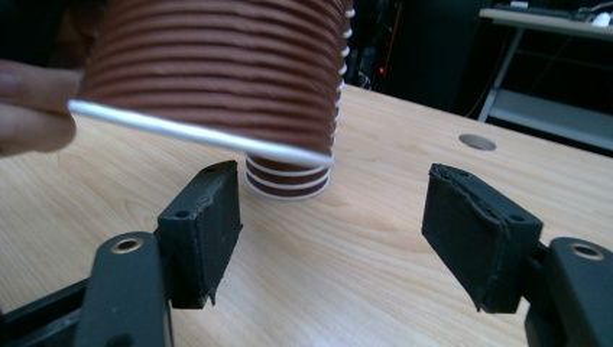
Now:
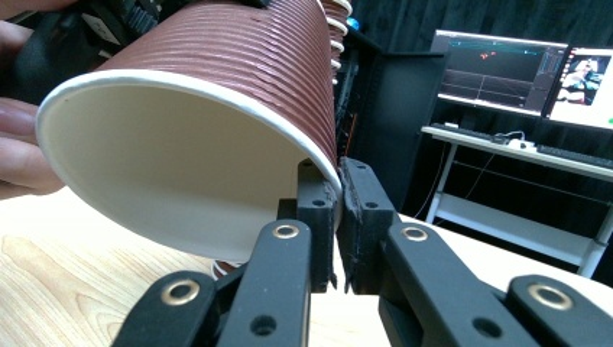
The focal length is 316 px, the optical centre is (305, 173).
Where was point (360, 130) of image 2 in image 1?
[406, 23]
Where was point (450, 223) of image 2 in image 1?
[507, 122]
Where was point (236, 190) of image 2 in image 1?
hidden
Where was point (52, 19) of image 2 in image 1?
moved
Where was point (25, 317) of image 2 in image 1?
[87, 220]
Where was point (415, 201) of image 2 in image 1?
[467, 101]
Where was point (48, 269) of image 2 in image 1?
[99, 181]
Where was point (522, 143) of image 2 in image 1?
[610, 19]
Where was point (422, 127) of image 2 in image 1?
[481, 11]
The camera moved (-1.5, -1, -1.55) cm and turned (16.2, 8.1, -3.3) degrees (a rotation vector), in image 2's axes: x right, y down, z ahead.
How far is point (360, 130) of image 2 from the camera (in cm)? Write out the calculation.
Match in image 1: (406, 23)
Lens distortion: small
Corrected for the turn = (406, 23) rotated by (-16.2, -8.1, 3.3) degrees = (357, 129)
Parallax in x = 357 - 360 = -3 px, too small to triangulate
Estimated depth: about 195.2 cm
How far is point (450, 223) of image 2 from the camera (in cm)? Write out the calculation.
Match in image 1: (507, 122)
Lens distortion: small
Corrected for the turn = (507, 122) rotated by (-16.2, -8.1, 3.3) degrees = (449, 222)
Parallax in x = 449 - 450 = -1 px, too small to triangulate
Estimated depth: about 195.3 cm
